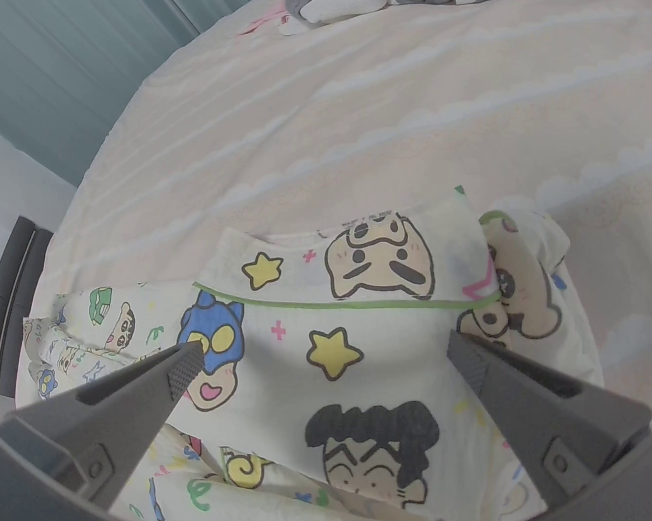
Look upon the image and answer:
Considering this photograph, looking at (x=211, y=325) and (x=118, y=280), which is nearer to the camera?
(x=211, y=325)

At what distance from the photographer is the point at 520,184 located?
109 mm

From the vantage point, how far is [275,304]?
121mm

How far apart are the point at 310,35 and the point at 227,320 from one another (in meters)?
0.36

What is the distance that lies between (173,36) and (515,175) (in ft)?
5.29

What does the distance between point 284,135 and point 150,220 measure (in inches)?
7.24

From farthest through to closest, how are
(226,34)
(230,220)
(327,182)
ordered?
(226,34), (230,220), (327,182)

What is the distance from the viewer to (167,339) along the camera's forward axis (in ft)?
0.53

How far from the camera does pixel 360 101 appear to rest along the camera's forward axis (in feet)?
0.57

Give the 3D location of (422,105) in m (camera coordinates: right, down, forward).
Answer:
(0.067, -0.103, 0.148)

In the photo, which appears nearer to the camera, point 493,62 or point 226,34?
point 493,62

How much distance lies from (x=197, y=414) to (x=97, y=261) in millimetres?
318

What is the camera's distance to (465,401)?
0.09 metres

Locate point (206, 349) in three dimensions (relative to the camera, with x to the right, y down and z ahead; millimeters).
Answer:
(-59, 46, 120)

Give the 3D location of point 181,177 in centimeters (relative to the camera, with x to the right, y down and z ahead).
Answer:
(-16.4, -9.0, 25.3)

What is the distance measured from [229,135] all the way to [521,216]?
266mm

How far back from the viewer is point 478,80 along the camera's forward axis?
0.14m

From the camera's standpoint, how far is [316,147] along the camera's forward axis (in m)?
0.17

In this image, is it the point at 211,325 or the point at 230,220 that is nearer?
the point at 211,325

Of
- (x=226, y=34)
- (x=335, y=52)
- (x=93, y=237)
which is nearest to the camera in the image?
(x=335, y=52)

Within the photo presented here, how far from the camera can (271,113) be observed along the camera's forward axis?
0.22m

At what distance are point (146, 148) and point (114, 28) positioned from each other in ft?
4.29

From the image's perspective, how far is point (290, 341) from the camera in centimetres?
11.3
